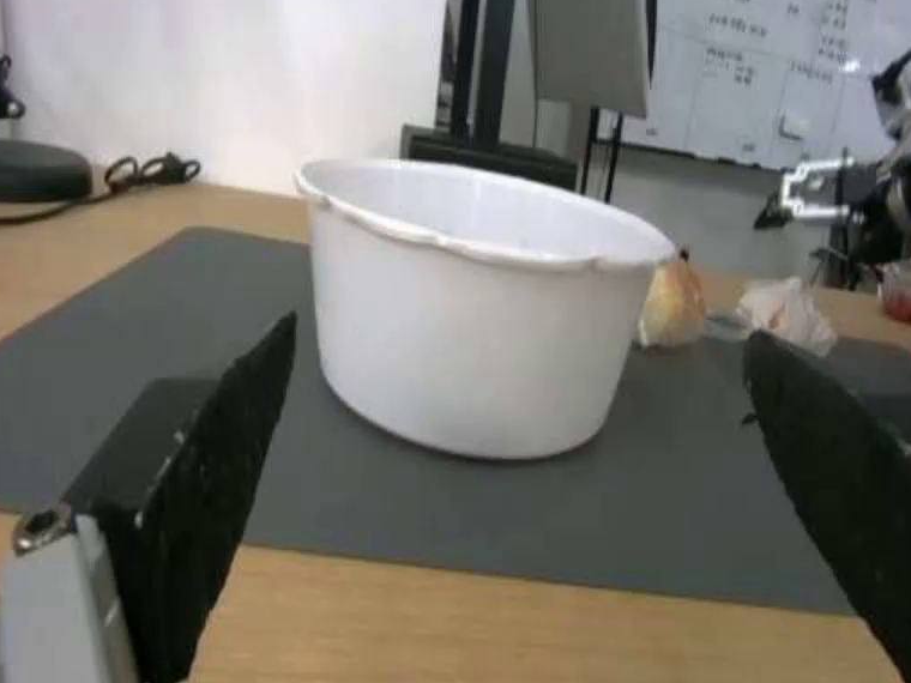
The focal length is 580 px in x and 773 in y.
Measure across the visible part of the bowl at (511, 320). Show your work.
Real size ≈ 17.4 cm
Opposite edges: (311, 283), (631, 343)
Size in pixels = √((631 − 311)² + (343 − 283)²) = 326 px
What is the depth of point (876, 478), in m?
0.09
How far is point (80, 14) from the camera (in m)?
0.70
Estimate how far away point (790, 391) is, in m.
0.11
